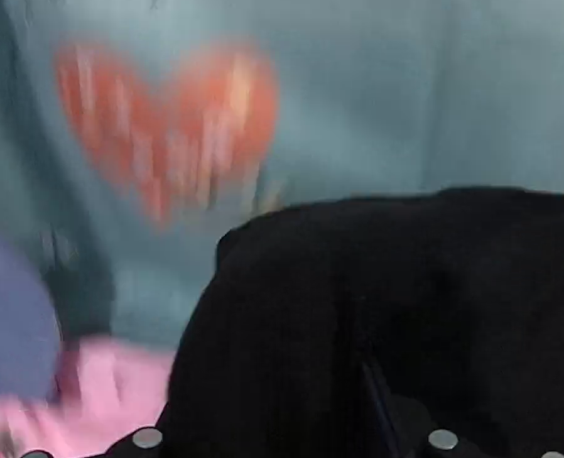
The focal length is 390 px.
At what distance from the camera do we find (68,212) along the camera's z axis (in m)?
0.291

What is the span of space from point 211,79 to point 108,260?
22.1 centimetres

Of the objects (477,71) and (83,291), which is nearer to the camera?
(477,71)

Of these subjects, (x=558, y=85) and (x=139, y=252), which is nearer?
(x=558, y=85)

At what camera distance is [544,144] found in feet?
0.612

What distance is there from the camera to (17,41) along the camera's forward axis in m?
0.177

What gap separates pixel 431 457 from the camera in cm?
6.7

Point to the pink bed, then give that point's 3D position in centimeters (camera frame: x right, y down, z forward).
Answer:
(115,390), at (-13.2, 12.3, 26.2)

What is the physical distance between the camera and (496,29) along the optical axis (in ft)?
0.511

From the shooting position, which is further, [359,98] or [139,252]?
[139,252]

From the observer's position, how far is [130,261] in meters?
0.325

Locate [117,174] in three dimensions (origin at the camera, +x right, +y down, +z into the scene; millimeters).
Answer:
(-109, -38, 239)

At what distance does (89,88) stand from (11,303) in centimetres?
17.2

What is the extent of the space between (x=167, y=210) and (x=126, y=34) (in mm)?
120

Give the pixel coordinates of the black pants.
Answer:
(478, 320)

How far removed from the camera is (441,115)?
0.613ft

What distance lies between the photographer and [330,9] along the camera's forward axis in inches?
6.39

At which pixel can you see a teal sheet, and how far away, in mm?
(416, 57), 171 mm

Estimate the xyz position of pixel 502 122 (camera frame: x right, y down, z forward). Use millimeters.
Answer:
(121, -62, 184)

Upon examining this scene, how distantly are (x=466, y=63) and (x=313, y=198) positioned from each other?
115mm
